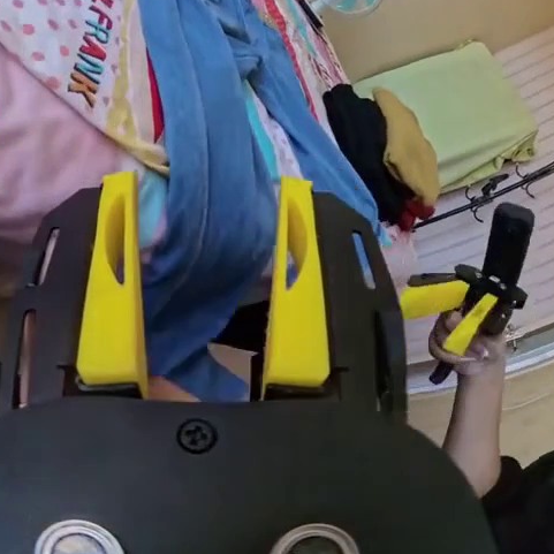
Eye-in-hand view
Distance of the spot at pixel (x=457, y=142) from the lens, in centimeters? roughly 204.1 cm
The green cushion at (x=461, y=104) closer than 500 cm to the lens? yes
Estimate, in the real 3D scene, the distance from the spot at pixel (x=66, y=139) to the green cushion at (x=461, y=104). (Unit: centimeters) roughly 265.5 cm
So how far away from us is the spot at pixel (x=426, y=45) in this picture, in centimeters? roughly 198.7 cm
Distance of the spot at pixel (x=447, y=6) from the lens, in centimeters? roughly 163.9 cm
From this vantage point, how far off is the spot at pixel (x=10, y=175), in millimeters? roughly 158 mm
